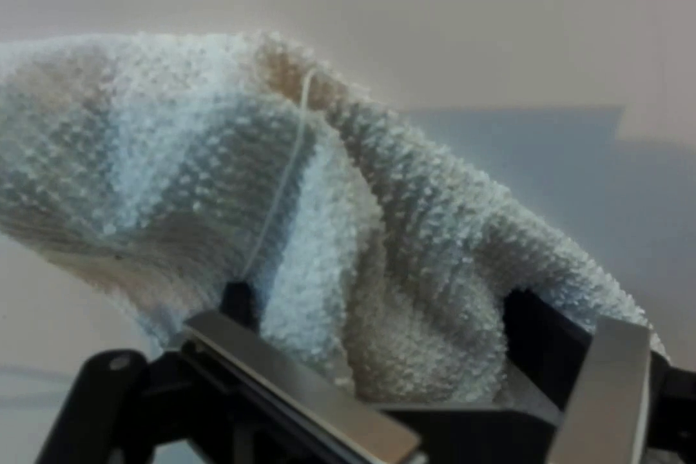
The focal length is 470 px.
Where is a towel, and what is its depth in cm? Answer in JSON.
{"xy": [180, 160], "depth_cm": 11.5}
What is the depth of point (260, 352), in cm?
10.2
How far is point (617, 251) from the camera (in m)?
0.142
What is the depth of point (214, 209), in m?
0.120
